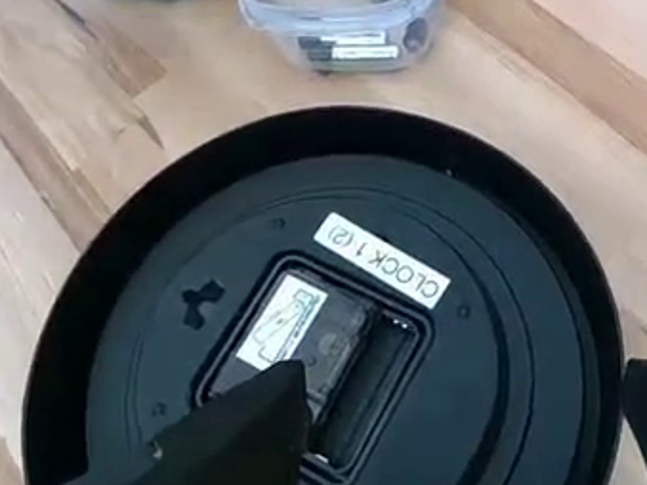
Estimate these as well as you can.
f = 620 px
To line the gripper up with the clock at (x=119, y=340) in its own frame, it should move 12 cm left and 4 cm down.
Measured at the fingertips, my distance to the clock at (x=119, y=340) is 16 cm.
